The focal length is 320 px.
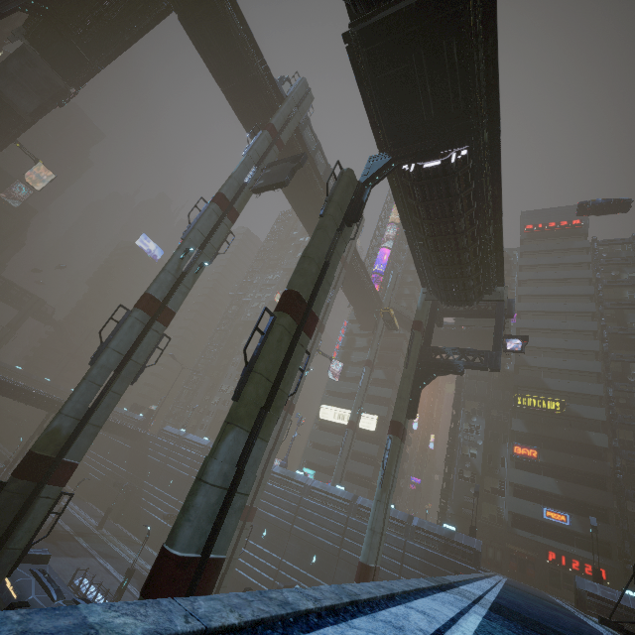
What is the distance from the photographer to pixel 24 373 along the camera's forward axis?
66.5m

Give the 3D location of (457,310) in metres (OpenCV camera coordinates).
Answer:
(13.35, -0.71, 30.19)

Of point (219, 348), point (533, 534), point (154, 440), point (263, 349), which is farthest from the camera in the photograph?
point (219, 348)

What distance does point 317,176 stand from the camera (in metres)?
35.3

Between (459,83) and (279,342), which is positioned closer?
(279,342)

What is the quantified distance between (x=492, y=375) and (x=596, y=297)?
761 inches

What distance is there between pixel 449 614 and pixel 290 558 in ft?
121

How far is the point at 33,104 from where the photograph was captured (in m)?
36.6

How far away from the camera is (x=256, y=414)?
36.0 ft

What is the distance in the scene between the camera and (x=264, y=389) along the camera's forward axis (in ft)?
36.7

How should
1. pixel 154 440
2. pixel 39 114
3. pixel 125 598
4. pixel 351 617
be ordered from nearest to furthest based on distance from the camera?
pixel 351 617 < pixel 125 598 < pixel 39 114 < pixel 154 440

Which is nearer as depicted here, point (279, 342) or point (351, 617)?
point (351, 617)

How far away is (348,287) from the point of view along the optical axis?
1961 inches

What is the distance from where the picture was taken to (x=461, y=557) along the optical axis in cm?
2778

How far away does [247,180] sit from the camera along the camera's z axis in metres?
24.3

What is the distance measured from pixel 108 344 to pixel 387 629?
1853 cm

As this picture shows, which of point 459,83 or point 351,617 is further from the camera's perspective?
point 459,83

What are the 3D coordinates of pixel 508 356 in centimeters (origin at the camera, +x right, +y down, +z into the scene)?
(2709, 556, 4503)

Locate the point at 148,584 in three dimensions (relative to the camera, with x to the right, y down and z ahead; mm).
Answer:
(-4425, 6994, 8305)

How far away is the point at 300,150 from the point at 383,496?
32079 millimetres

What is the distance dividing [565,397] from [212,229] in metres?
44.3

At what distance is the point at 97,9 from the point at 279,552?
53.6 m

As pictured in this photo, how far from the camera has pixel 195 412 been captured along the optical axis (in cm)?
7125
